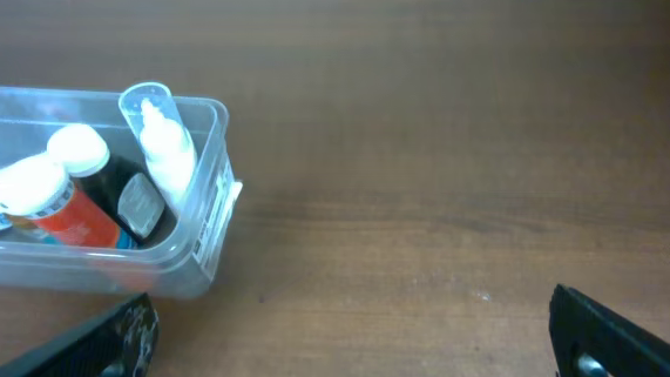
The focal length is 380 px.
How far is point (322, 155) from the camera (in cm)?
38.5
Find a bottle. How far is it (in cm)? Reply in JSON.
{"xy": [146, 100], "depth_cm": 22.6}
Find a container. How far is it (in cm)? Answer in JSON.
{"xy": [15, 116], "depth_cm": 31.2}
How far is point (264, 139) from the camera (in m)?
0.399
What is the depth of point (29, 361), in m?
0.062
